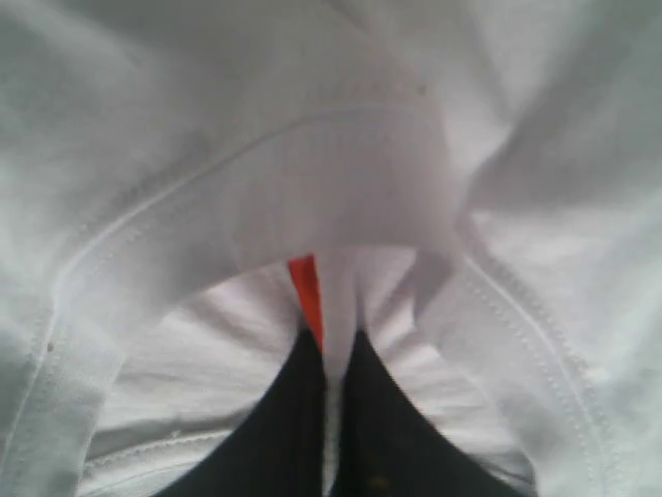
### How far is pixel (334, 66) from me, looking through this camera? [m] Answer in a sentence.
Pixel (334, 66) lies at roughly 0.094 m from the camera.

### Give me the depth of pixel (167, 186). [m] Answer in a sentence.
Seen from the camera, pixel (167, 186) lies at a depth of 0.101 m.

### What's the as-the-crow-flies distance from pixel (142, 464) to pixel (107, 415)? [m] Answer in a sentence.
distance from pixel (142, 464) to pixel (107, 415) is roughly 0.015 m

### closest to cam between pixel (408, 99) and pixel (142, 464)? Answer in a sentence.
Looking at pixel (408, 99) and pixel (142, 464), the camera sits closer to pixel (408, 99).

### What is the depth value of pixel (182, 328)? [m] Answer in a sentence.
Pixel (182, 328) sits 0.110 m from the camera.

### Report the depth value at pixel (306, 323). [m] Answer in a sentence.
Pixel (306, 323) is at a depth of 0.110 m.

### Estimate how far pixel (408, 99) lies from pixel (182, 328) in the physical scene. [m] Answer in a sentence.
The distance from pixel (182, 328) to pixel (408, 99) is 0.066 m.

